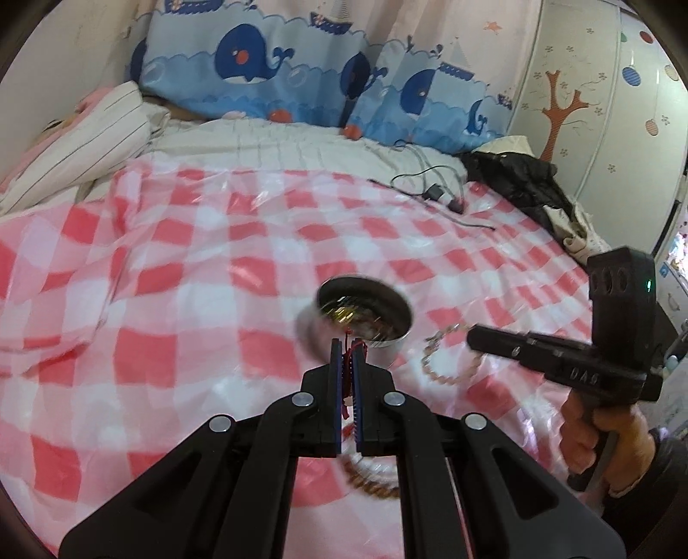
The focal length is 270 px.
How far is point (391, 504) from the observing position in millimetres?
142

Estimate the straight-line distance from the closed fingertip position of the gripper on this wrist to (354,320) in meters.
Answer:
0.146

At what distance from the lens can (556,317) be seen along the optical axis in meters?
0.362

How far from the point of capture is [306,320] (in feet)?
0.905

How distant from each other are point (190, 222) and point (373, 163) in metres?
0.573

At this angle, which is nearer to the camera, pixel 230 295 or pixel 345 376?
pixel 345 376

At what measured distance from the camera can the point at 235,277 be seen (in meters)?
0.264

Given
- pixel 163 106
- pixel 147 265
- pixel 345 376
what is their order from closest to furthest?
1. pixel 345 376
2. pixel 147 265
3. pixel 163 106

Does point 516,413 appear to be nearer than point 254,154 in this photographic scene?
Yes

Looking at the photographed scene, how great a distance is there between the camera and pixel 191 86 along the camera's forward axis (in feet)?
1.829

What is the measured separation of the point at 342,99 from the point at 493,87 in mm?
807

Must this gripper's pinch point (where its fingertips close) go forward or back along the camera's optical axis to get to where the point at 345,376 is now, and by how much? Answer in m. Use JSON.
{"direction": "back", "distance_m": 0.025}

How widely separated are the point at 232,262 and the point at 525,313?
16.58 inches

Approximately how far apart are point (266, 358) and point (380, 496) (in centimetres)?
14.4

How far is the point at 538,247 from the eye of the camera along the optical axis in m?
0.547

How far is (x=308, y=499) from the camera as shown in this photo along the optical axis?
0.435ft

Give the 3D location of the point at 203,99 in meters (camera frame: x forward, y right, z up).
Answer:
(0.608, -0.439, 0.571)

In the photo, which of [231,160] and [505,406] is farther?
[231,160]

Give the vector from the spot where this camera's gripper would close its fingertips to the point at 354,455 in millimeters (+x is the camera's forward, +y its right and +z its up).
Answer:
(37, 10, -95)

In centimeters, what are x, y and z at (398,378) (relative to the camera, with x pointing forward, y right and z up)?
(24.2, 5.5, -9.5)

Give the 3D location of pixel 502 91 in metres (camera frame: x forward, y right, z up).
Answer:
(0.922, 0.836, 0.984)

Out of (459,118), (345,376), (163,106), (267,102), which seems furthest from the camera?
(459,118)

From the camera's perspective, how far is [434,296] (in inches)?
13.16

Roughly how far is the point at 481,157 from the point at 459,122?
1.087 feet

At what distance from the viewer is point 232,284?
10.01 inches

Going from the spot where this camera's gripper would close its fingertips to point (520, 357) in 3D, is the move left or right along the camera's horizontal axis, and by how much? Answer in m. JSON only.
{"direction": "right", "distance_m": 0.121}

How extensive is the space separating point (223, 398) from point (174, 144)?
2.208 feet
